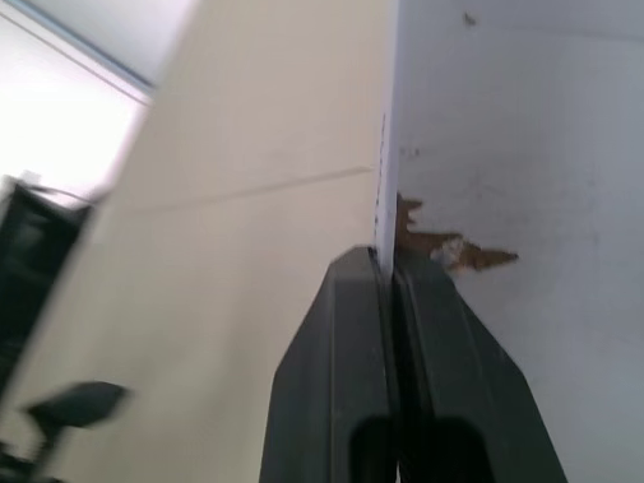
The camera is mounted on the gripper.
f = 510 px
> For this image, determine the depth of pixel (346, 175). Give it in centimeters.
35.6 centimeters
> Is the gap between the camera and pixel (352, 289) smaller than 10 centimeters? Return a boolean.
True
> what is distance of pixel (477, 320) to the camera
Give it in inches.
2.7 inches
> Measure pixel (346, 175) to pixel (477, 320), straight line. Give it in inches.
11.5 inches
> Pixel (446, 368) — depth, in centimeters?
6.3 centimeters
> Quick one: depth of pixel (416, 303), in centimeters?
7.1 centimeters
